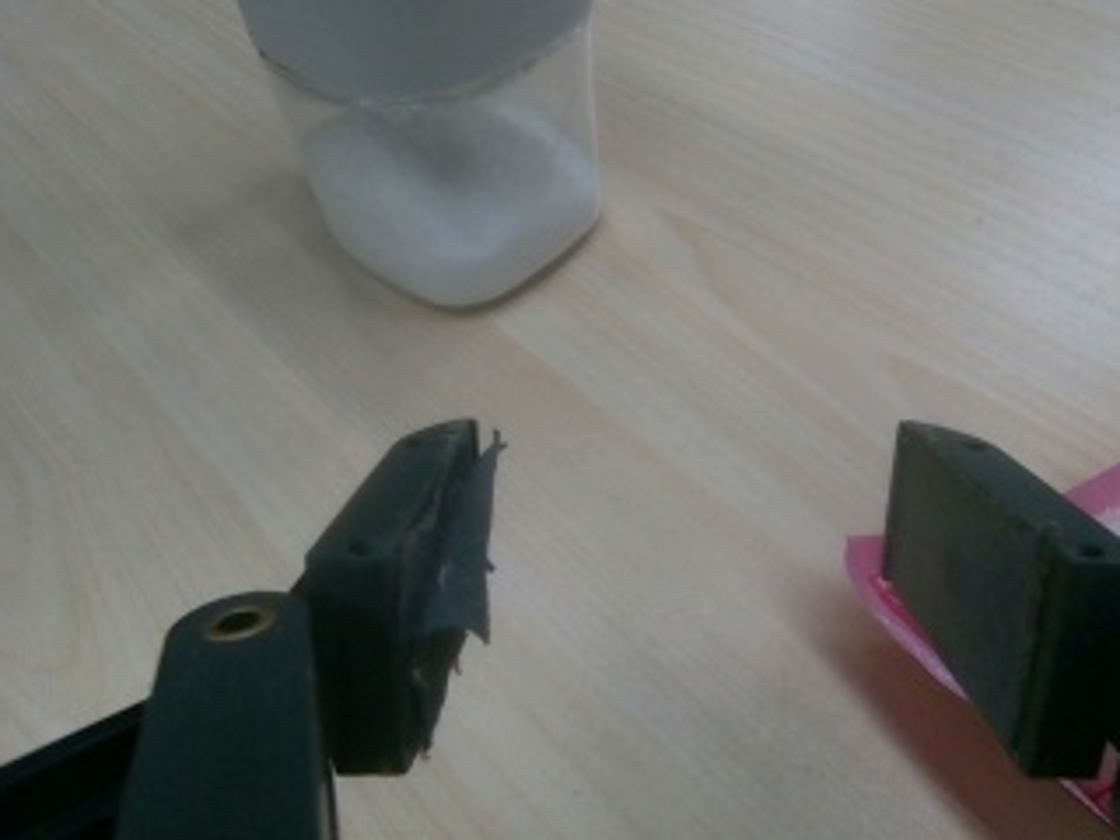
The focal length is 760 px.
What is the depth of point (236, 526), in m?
0.180
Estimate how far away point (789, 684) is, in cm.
15.3
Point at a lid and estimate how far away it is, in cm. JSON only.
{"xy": [362, 47], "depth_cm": 15.8}
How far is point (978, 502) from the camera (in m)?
0.083
